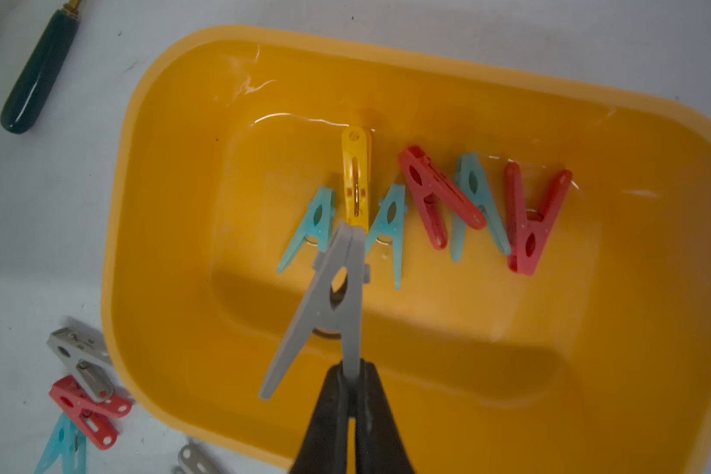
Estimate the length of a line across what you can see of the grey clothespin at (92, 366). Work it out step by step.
Actual size ≈ 5.6 cm
Edges: (62, 328), (113, 391)
Size in the image = √((113 - 62)² + (391 - 328)²) = 81 px
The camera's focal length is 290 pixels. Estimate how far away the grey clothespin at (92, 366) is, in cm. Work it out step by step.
Depth = focal length × actual size / size in the image = 290 × 5.6 / 81 = 20.0 cm
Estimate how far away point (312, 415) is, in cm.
7.0
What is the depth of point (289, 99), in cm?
17.0
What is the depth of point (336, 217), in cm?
18.0
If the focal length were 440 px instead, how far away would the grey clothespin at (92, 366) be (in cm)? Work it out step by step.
Depth = focal length × actual size / size in the image = 440 × 5.6 / 81 = 30.4 cm
